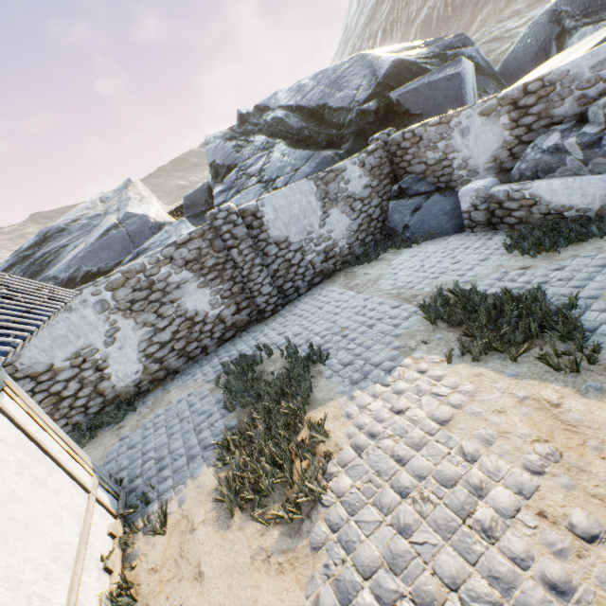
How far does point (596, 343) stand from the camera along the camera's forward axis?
3.76 metres

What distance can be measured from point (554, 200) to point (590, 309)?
336cm

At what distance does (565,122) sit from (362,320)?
5.88 metres

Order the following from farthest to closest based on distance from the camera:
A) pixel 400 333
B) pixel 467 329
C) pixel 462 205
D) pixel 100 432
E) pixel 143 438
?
pixel 462 205 > pixel 100 432 > pixel 143 438 > pixel 400 333 > pixel 467 329

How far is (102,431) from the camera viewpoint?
6883 mm

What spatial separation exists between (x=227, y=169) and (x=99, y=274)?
797cm

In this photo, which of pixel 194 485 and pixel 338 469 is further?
pixel 194 485

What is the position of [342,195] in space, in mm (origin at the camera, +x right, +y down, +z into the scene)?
(1210, -3309, 9328)

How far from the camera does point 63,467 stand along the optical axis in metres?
3.84

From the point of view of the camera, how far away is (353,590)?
2.62m

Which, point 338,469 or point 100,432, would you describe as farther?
point 100,432

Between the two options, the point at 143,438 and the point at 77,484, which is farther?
the point at 143,438

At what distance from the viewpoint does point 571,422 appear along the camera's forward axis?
10.1 ft

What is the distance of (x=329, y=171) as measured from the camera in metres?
9.01

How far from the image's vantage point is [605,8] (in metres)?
10.9

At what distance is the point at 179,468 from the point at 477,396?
451 centimetres

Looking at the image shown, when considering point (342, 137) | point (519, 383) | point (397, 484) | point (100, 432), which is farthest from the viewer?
point (342, 137)

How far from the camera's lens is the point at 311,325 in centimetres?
727

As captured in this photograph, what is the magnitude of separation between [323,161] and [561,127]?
7.09m

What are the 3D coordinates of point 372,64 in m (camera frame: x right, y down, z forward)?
(2.94, -10.06, 12.80)

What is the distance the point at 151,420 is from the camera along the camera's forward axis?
6.43m

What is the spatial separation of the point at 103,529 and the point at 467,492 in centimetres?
438

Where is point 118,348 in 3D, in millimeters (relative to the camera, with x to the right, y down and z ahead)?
(-4395, 1096, 7230)
